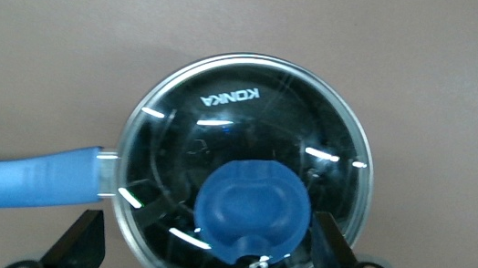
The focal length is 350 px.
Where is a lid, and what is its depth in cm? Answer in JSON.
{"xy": [254, 112], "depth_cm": 22.1}
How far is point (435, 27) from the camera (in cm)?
32.3
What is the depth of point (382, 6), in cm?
31.9
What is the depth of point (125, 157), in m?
0.231
